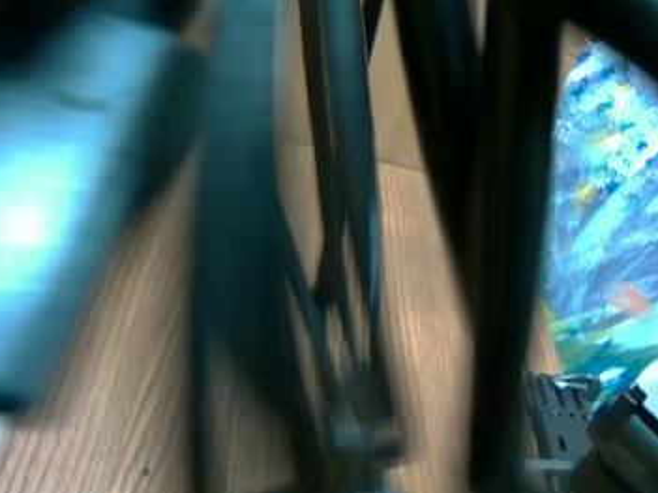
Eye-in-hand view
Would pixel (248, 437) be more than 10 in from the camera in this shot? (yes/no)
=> Yes
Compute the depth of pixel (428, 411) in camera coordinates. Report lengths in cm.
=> ~57.5 cm
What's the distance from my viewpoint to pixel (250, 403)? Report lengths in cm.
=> ~54.6 cm
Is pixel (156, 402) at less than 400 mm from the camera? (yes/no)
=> No
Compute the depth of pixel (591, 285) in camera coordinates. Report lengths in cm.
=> ~108.7 cm
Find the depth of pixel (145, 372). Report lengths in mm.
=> ~553 mm
